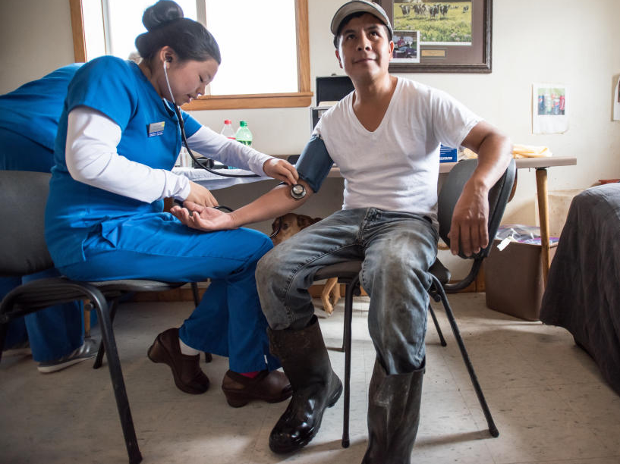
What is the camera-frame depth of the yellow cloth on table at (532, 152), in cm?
189.5
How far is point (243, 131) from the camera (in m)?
2.166
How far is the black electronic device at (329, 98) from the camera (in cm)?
210.5
